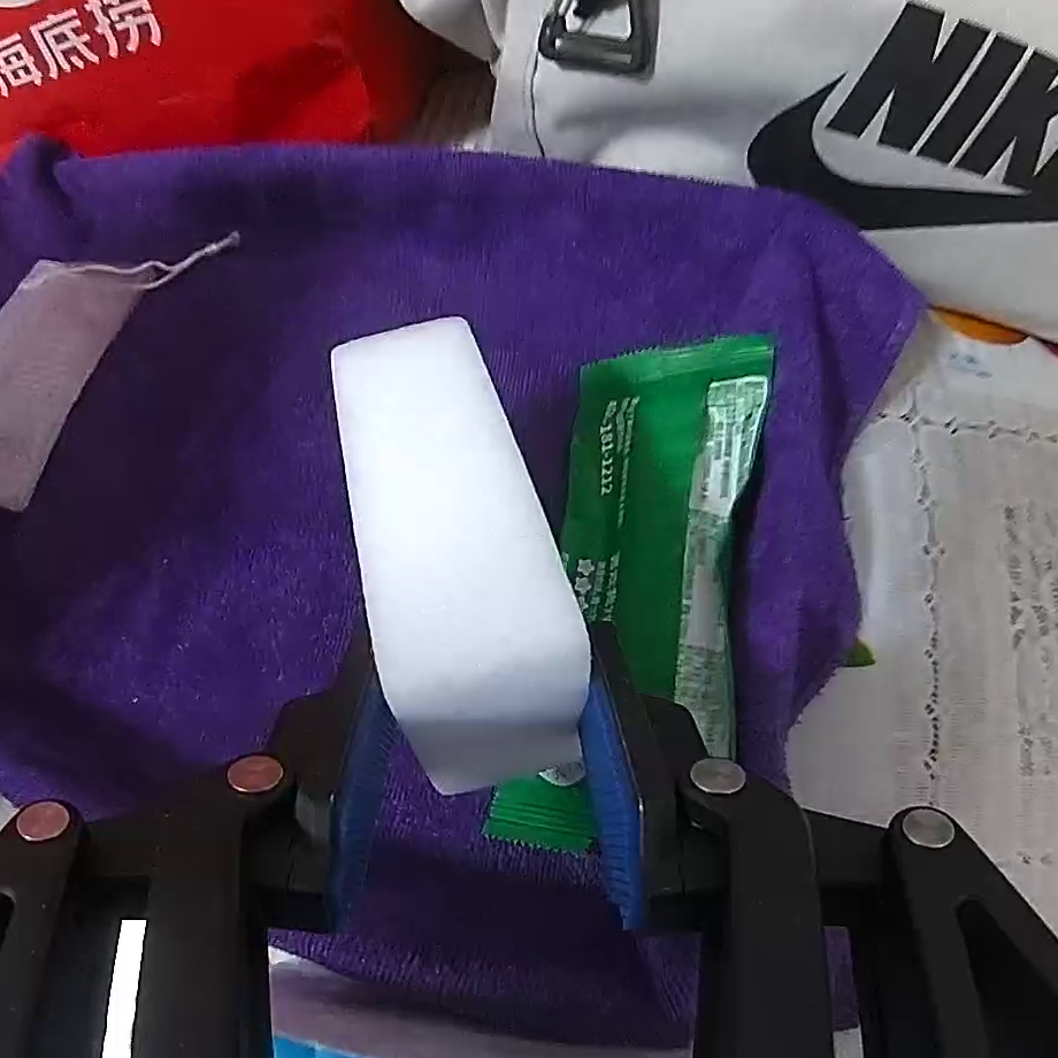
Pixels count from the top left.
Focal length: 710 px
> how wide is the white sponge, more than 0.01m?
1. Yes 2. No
1
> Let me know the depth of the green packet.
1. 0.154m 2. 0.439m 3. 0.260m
1
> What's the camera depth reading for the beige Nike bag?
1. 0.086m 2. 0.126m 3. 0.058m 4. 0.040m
2
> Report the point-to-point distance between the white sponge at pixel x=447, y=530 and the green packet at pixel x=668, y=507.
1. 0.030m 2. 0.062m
2
